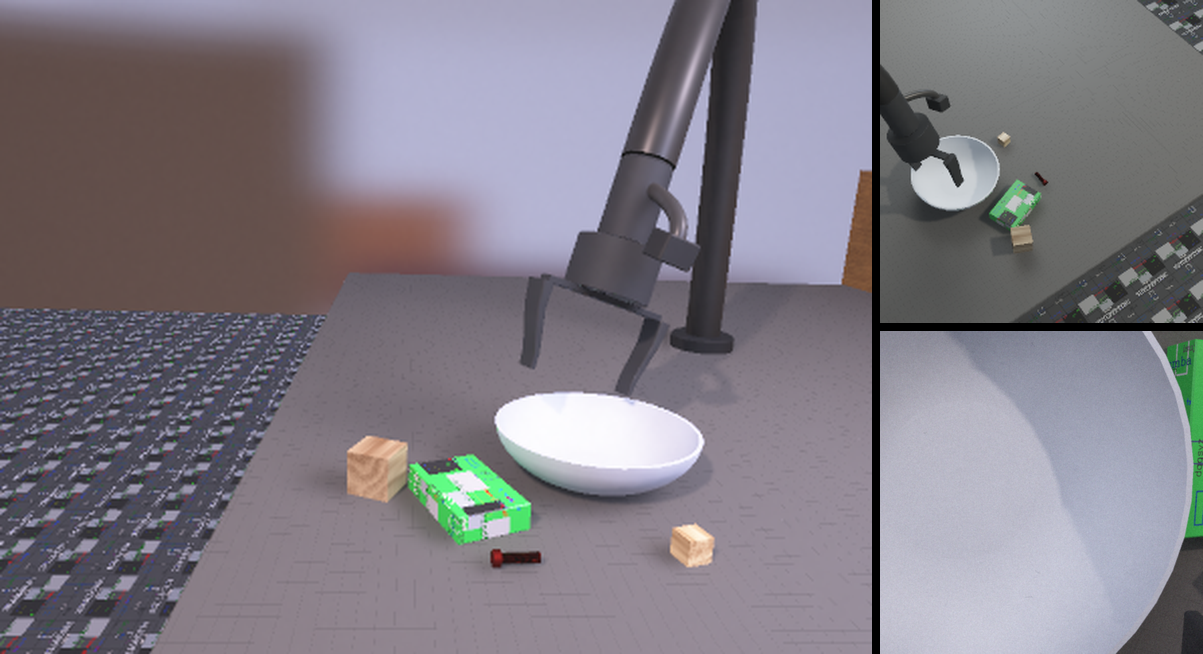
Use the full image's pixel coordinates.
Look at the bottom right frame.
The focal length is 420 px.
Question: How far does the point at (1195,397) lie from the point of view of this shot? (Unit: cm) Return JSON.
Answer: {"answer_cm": 20}

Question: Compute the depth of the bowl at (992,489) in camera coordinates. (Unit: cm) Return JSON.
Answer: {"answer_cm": 19}

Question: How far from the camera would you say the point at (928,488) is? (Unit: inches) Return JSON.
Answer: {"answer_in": 7}

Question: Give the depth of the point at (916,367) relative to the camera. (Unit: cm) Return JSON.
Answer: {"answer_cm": 17}

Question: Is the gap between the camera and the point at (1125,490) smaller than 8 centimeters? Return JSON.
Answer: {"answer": false}

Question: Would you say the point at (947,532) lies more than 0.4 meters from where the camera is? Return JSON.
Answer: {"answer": false}

